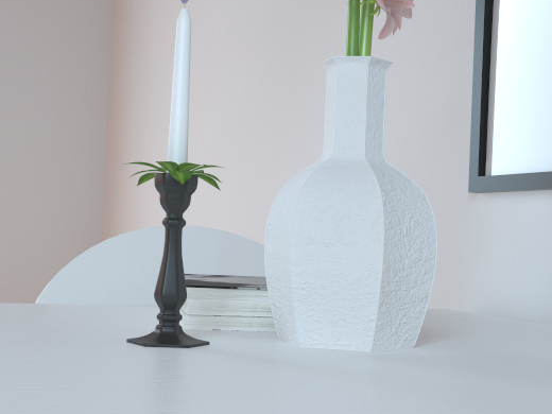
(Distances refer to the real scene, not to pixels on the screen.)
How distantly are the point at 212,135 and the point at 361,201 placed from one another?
1.60m

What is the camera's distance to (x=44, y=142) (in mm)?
3293

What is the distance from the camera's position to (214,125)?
2309 mm

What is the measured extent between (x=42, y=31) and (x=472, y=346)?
9.09 feet

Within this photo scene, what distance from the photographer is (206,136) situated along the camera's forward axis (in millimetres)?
2364

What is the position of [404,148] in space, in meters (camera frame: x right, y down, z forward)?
(0.20, -0.09, 1.48)

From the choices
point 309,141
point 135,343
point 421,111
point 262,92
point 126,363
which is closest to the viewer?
point 126,363

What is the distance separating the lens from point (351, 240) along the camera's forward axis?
737mm

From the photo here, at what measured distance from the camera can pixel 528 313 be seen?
1.18 metres

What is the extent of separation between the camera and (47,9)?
331 centimetres

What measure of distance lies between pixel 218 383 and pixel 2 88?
2884 mm

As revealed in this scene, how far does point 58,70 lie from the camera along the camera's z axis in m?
3.32

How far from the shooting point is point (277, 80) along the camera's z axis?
196 cm

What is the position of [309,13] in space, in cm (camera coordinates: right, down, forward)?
(7, -38, 184)

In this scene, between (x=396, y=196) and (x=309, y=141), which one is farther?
(x=309, y=141)

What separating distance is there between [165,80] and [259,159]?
80 cm

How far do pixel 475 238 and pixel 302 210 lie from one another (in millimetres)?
599

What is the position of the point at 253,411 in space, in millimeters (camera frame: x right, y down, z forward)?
(-11, 101, 466)

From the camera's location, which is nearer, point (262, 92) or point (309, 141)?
point (309, 141)

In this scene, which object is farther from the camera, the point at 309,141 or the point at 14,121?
the point at 14,121

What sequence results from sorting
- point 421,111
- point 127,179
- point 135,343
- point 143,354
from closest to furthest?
point 143,354 → point 135,343 → point 421,111 → point 127,179

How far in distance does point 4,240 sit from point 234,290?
2531 millimetres

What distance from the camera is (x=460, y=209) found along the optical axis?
133 cm
